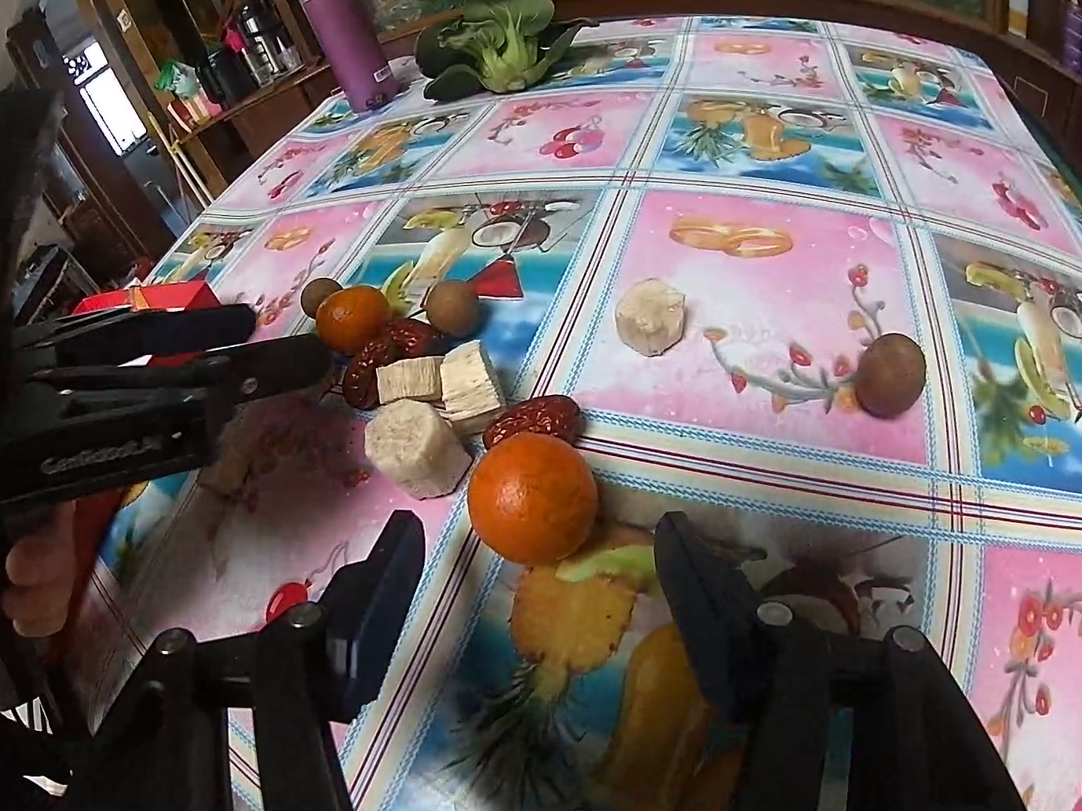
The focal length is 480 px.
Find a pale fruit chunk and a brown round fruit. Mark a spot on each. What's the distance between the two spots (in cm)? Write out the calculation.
Pale fruit chunk: pixel (411, 445), depth ≈ 13.4 cm
Brown round fruit: pixel (891, 367), depth ≈ 11.5 cm
Difference in the image plane ≈ 14.2 cm
Depth difference = 13.4 − 11.5 = 1.9 cm
Distance = √(difference in the image plane² + depth difference²) = √(14.2² + 1.9²) = 14.3 cm
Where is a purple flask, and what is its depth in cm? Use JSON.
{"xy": [350, 63], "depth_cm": 41.9}
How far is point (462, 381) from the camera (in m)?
0.144
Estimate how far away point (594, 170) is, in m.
0.243
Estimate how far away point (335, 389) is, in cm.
19.3
